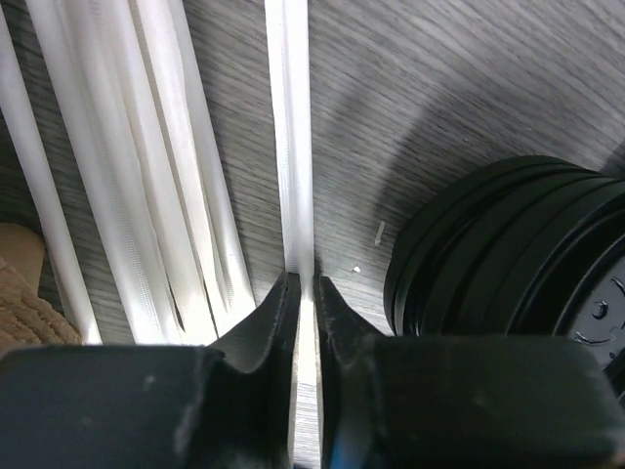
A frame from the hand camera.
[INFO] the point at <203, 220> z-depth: 126 mm
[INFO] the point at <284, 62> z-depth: 107 mm
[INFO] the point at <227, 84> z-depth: 109 mm
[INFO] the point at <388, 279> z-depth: 135 mm
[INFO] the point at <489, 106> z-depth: 125 mm
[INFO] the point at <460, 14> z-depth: 109 mm
